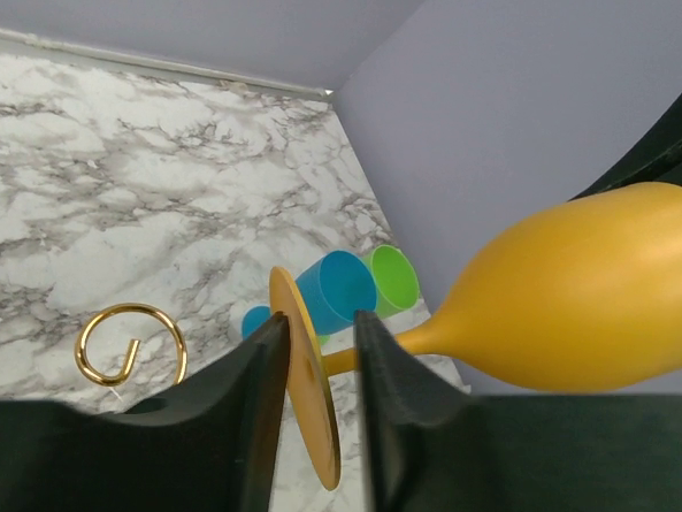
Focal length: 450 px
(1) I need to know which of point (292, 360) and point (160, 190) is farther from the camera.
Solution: point (160, 190)
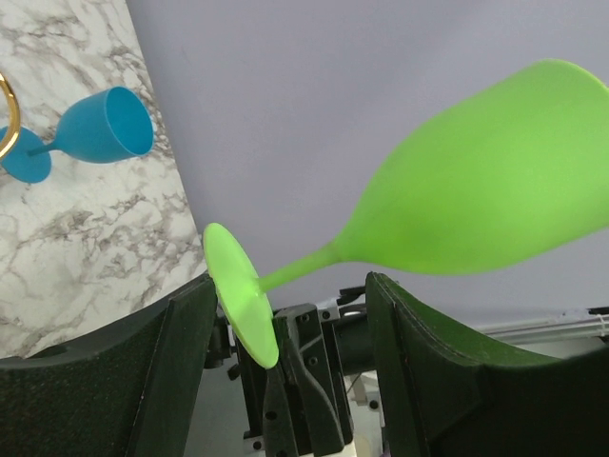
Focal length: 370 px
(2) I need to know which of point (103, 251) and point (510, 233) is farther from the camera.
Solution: point (103, 251)
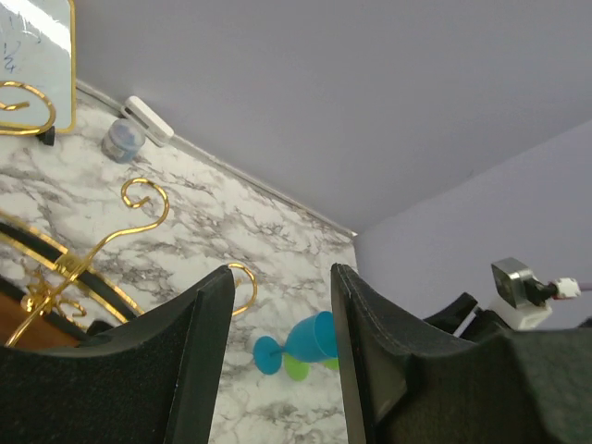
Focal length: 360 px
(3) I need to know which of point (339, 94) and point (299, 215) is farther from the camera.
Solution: point (299, 215)
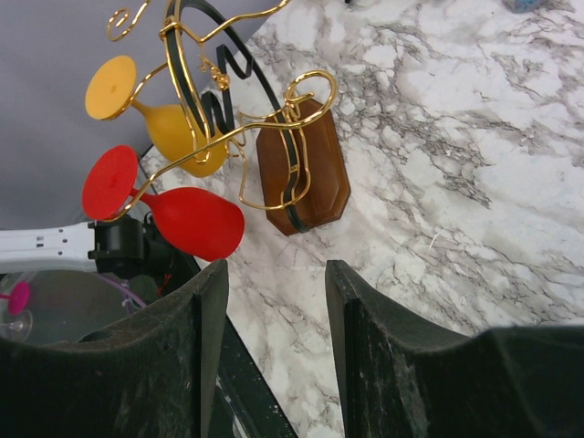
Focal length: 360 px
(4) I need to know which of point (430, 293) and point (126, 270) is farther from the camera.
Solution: point (126, 270)
